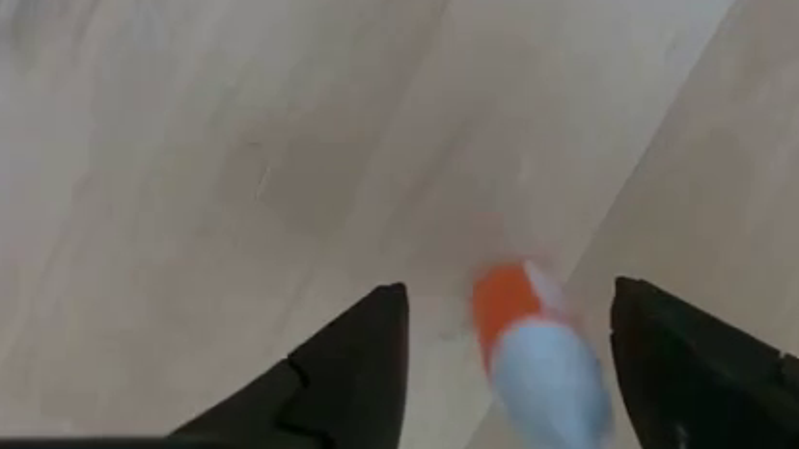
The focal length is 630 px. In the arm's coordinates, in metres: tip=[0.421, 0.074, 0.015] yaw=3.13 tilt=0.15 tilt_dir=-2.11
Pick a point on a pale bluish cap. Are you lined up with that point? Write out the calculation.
Pale bluish cap: at (535, 367)
Going straight down, the gripper lands at: (494, 272)
Offset right in the picture: about 0.003 m
Offset up in the picture: about -0.008 m
Picture right, in the arm's axes = (cos(yaw), sin(yaw)) = (cos(3.13), sin(3.13)) = (-1.000, 0.012)
Picture up, in the arm's axes = (-sin(yaw), cos(yaw)) = (-0.012, -1.000)
Move = offset right * picture right + offset up * picture up = 0.003 * (-1.000, 0.012) + (-0.008) * (-0.012, -1.000) = (-0.003, 0.008) m
Target = tip + move = (0.421, 0.074) + (-0.003, 0.008) = (0.418, 0.082) m
Length of the move = sqrt((-0.003)^2 + 0.008^2) = 0.009 m
Lined up (within 0.02 m)? 0.009 < 0.02, so yes
